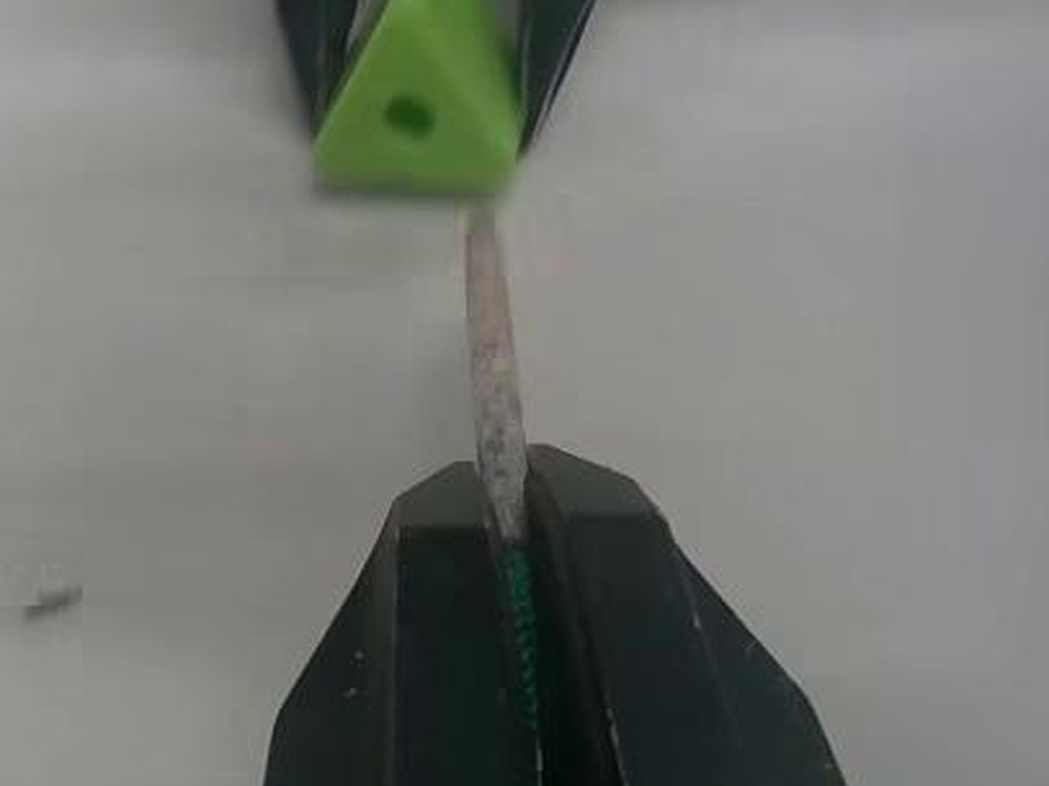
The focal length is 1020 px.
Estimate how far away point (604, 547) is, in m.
0.07
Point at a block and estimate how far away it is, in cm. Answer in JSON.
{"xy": [413, 63], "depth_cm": 14.8}
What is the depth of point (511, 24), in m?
0.18
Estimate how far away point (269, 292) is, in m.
0.15
